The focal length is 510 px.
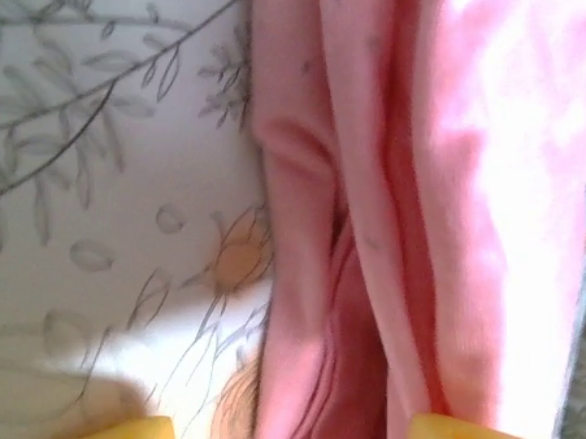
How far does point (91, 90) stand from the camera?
74 millimetres

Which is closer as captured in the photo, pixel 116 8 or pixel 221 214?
pixel 116 8

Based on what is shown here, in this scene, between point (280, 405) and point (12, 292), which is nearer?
point (12, 292)

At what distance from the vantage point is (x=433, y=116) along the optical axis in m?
0.092

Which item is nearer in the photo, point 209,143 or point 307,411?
point 209,143

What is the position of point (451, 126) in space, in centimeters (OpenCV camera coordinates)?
(2.8, -1.7, 9.3)

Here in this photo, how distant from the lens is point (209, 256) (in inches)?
3.86

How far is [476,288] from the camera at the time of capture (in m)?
0.093

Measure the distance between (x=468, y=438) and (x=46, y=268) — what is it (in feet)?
0.229

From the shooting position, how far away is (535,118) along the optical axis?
118 millimetres

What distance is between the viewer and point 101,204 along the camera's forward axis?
0.256 feet

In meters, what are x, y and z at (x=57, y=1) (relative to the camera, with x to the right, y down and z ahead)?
(-0.031, -0.029, 0.068)

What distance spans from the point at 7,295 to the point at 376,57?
0.075m

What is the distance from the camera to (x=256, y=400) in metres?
0.117

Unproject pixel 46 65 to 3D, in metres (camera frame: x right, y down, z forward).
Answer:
(-0.033, -0.021, 0.068)

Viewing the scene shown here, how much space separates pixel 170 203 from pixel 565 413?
2.284 ft

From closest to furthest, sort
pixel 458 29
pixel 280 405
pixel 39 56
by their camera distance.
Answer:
pixel 39 56 → pixel 458 29 → pixel 280 405

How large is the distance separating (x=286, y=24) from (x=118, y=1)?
0.114 ft

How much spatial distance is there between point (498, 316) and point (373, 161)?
0.038 meters

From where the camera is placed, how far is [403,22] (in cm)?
10.0

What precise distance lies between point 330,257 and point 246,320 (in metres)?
0.023

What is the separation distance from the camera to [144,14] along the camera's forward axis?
0.079 meters

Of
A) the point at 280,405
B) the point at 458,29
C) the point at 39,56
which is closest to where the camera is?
the point at 39,56
